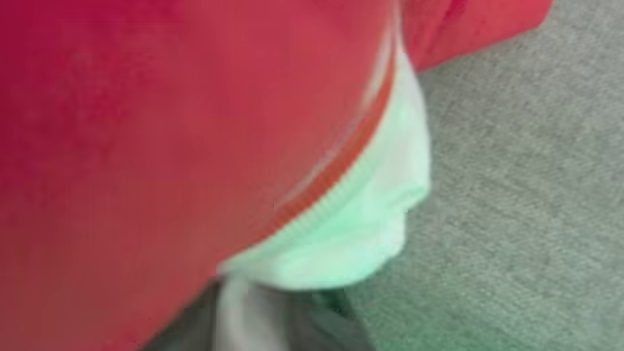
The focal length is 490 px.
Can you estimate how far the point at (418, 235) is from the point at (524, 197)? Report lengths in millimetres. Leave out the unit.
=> 22
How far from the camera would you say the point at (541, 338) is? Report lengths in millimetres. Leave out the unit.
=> 96
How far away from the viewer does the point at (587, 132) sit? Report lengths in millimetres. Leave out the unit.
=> 106
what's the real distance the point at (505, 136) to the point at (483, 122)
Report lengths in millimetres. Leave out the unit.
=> 5
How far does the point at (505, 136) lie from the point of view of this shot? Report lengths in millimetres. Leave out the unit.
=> 106
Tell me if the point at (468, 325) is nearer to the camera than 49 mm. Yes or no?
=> no
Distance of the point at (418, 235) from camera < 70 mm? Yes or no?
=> no
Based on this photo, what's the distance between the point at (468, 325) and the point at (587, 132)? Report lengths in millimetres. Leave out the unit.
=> 46
